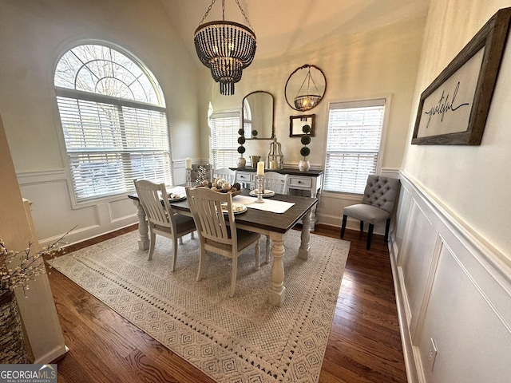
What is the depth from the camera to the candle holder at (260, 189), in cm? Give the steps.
Opposite edges: (261, 175), (259, 203)
Actual span across the view ≈ 28.8 cm
Span in pixels = √((261 − 259)² + (203 − 175)²) = 28 px
Focal length ≈ 200 px
Distance from the camera = focal length × actual span / span in pixels = 200 × 28.8 / 28 = 205.7 cm
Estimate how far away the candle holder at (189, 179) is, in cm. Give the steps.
Opposite edges: (188, 169), (189, 187)
Actual span across the view ≈ 22.5 cm
Span in pixels = √((189 − 188)² + (187 − 169)²) = 18 px
Distance from the camera = focal length × actual span / span in pixels = 200 × 22.5 / 18 = 250.0 cm
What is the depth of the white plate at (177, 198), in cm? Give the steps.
Opposite edges: (168, 197), (186, 197)
Actual span across the view ≈ 19.7 cm
Span in pixels = 186 − 168 = 18 px
Distance from the camera = focal length × actual span / span in pixels = 200 × 19.7 / 18 = 218.9 cm
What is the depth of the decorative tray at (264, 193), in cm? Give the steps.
Opposite edges: (248, 193), (275, 193)
Actual span across the view ≈ 31.1 cm
Span in pixels = 275 − 248 = 27 px
Distance from the camera = focal length × actual span / span in pixels = 200 × 31.1 / 27 = 230.4 cm
